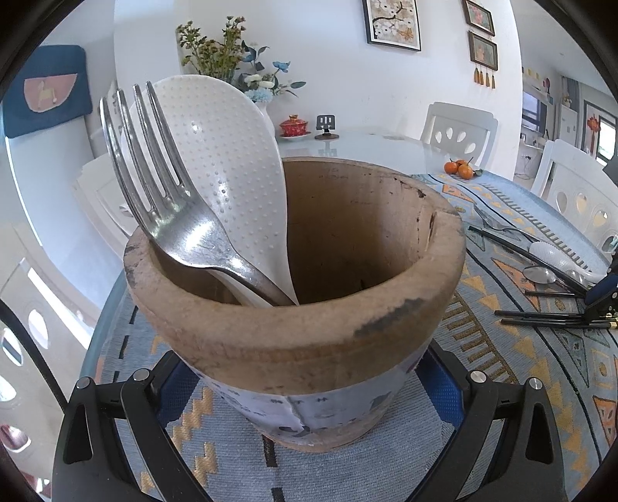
Can you tell how far point <465, 308> is from the camera (centimeters)? No need to be exact. 17 cm
Nearer to camera: point <211, 142>, or point <172, 429>? Point <211, 142>
distance from point <255, 232> to point <445, 113> (centimeters)? No need to be exact. 96 cm
What's the z-distance of point <445, 113> from the camera (centimeters)? No need to be exact. 66 cm
what is distance between point <172, 429> and point <337, 186>
I need it in centimeters. No need to be exact. 18 cm
Depth-wise, point <255, 232> or point <415, 390>: which comes first? Point <255, 232>
What's the distance to point <337, 186> from the camera position (centimeters)? No need to be exact. 10 cm
